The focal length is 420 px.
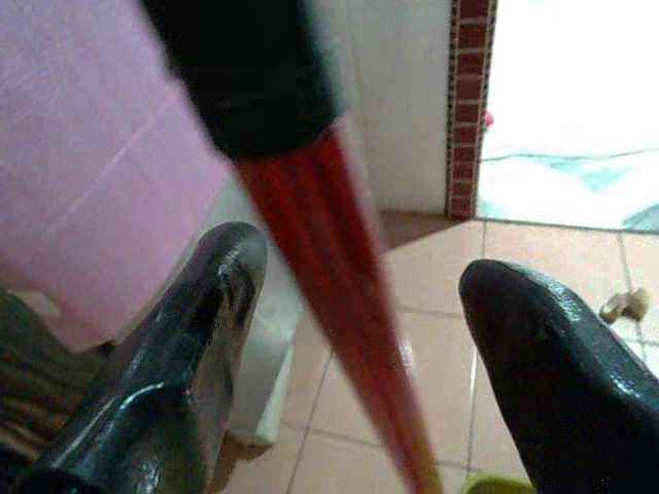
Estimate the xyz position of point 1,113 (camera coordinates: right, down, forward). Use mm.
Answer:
(-237, -94, 298)

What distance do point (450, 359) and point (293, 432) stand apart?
0.339 metres

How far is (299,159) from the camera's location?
6.2cm

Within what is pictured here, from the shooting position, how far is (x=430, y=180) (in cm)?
98.5

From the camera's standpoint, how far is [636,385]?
5.6 cm

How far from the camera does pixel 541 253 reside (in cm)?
93.0

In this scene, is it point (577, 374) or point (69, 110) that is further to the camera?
point (69, 110)

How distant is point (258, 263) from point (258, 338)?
649mm

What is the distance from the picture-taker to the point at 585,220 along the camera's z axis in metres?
0.959

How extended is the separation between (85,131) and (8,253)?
0.118 m

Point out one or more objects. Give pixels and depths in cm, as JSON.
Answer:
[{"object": "handle", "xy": [340, 289], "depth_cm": 7.9}]

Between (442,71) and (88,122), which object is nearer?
(88,122)

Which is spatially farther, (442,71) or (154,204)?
(442,71)

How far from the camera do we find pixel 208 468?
6.8 centimetres

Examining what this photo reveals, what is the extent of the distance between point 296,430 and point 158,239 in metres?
0.530

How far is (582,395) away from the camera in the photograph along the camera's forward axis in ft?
0.197

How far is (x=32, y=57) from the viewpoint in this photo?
1.031 feet

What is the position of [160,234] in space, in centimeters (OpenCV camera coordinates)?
(-18.7, -1.2, 44.8)
